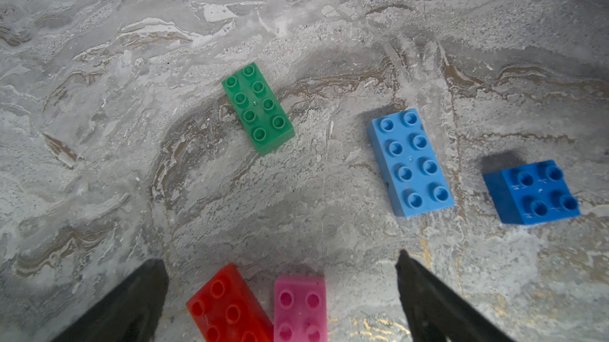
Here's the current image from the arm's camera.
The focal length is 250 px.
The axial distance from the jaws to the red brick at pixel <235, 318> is 2.4 centimeters.
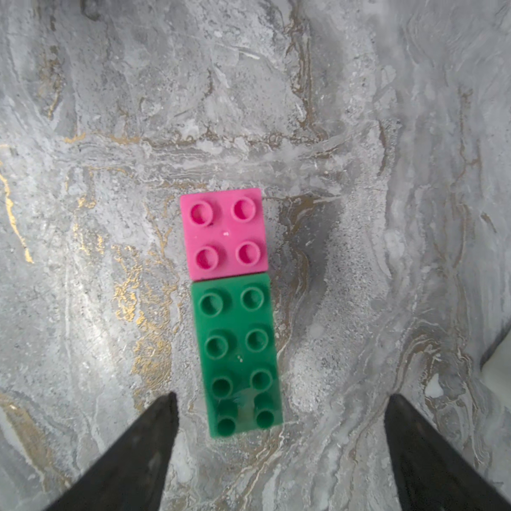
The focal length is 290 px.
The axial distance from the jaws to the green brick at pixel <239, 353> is 2.5 centimeters.
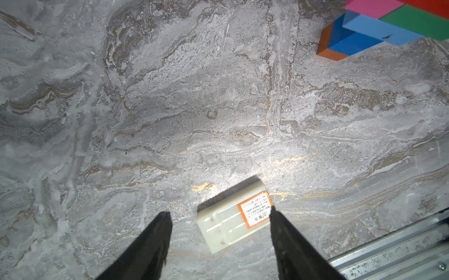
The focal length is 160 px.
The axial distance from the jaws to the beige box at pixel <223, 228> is 6.3 centimeters.
